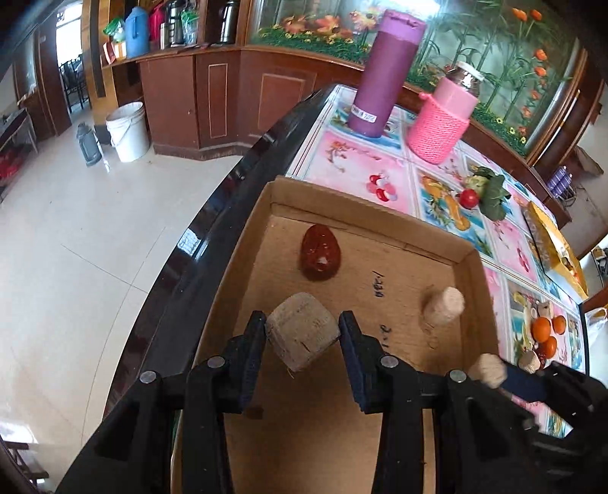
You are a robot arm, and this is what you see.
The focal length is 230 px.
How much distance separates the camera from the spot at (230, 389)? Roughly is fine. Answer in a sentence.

The spot at (230, 389) lies at roughly 7 centimeters from the camera.

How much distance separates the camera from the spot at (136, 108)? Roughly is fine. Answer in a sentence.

The spot at (136, 108) lies at roughly 104 centimeters from the camera.

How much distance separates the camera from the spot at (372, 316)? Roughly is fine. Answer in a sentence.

The spot at (372, 316) lies at roughly 16 centimeters from the camera.

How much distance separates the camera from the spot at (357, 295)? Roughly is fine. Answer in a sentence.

The spot at (357, 295) lies at roughly 17 centimeters from the camera.

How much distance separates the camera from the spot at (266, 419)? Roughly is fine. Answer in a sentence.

The spot at (266, 419) lies at roughly 12 centimeters from the camera.

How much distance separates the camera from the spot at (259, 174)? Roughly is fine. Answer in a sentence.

The spot at (259, 174) lies at roughly 23 centimeters from the camera.

